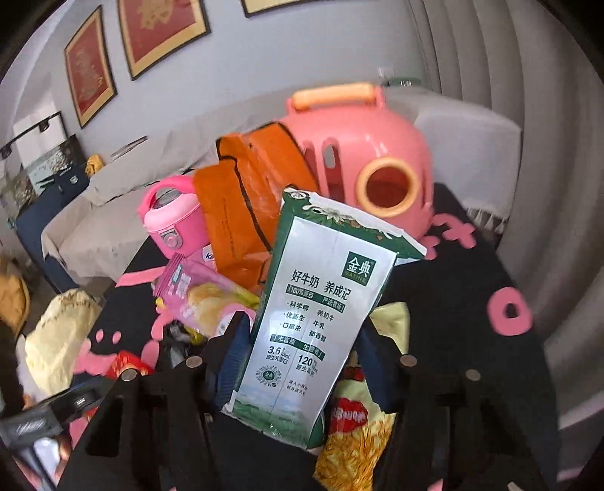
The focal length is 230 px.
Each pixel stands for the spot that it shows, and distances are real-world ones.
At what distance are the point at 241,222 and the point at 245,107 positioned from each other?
38.33 inches

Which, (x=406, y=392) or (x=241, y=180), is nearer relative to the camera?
(x=406, y=392)

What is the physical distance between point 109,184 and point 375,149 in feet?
6.304

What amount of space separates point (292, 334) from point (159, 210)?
282 millimetres

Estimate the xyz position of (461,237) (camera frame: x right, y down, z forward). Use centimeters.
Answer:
(19.9, -2.4, 23.7)

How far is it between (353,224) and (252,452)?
0.177 m

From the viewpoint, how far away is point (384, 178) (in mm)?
186

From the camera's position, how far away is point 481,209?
385 millimetres

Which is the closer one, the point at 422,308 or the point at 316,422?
the point at 316,422

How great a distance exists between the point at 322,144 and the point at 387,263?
0.428ft

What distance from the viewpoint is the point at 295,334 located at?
0.104 meters

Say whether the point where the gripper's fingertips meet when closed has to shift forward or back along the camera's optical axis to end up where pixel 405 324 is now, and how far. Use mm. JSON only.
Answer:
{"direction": "forward", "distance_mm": 27}

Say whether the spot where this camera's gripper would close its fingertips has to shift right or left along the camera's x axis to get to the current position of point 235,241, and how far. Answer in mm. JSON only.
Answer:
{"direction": "left", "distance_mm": 55}

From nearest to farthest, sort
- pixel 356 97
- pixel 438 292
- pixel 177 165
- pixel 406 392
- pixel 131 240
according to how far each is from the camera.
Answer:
pixel 406 392
pixel 356 97
pixel 438 292
pixel 131 240
pixel 177 165

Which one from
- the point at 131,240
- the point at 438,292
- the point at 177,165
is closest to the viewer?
the point at 438,292

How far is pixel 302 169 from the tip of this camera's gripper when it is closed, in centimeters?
11.3

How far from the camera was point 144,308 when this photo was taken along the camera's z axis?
26.6cm

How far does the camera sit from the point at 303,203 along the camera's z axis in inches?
4.38

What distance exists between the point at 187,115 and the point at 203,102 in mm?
145

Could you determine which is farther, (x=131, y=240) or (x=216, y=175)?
(x=131, y=240)

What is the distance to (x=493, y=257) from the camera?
0.665 ft

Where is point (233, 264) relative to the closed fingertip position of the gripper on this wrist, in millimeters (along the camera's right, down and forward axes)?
(-59, -29, 64)

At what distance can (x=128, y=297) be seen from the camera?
290mm

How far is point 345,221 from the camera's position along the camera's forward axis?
10.7 centimetres

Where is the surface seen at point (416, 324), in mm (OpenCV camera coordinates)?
(102, 60, 180)

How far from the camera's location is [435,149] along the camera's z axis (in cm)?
34.2

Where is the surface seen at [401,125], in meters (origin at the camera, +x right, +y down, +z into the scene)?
(0.094, -0.122, 0.178)
